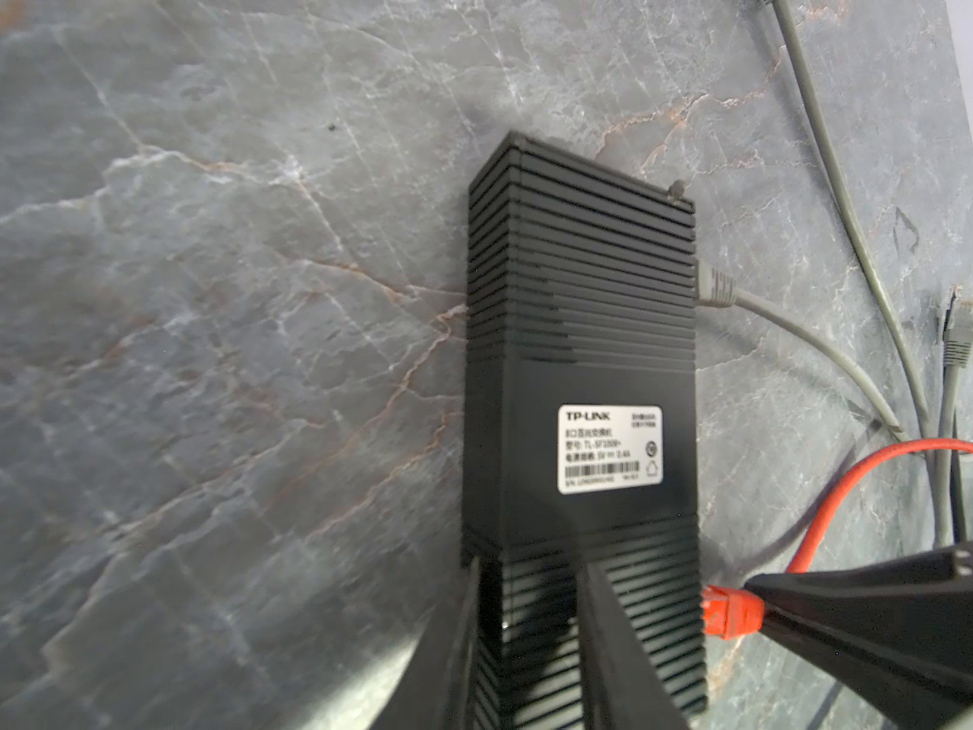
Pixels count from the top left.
Q: Where is the orange plug seen at (734, 609) left-right relative to the gripper fingers, and how far? Report lengths in mm. Just the number. Positive means left.
A: -73
Q: How far should the end effector advance along its axis to be level with the orange plug seen at (734, 609)? Report lengths in mm. Just the number.
A: 26
